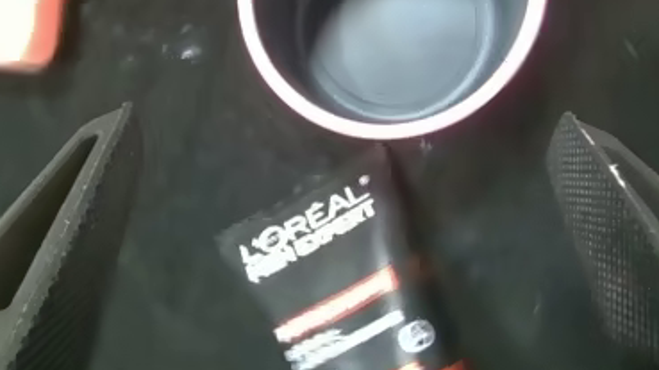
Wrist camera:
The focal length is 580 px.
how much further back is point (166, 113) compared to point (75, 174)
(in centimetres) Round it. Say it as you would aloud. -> Thirteen centimetres
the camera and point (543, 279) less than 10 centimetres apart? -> No
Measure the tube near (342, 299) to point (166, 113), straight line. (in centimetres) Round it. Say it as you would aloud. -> Ten centimetres
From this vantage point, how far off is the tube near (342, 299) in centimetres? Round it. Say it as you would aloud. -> Twenty centimetres
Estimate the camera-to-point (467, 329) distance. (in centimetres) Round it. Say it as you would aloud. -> Twenty-two centimetres
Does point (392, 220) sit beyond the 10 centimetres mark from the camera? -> Yes
